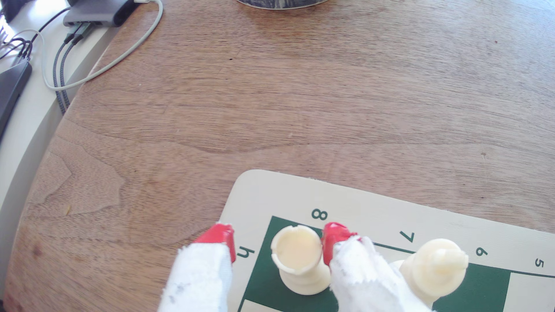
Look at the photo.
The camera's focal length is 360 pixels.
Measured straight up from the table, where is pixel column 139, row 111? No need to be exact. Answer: It's 0cm up.
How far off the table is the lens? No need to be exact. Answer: It's 14cm up.
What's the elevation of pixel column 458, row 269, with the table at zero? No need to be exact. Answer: It's 6cm up.
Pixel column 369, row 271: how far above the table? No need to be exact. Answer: It's 5cm up.
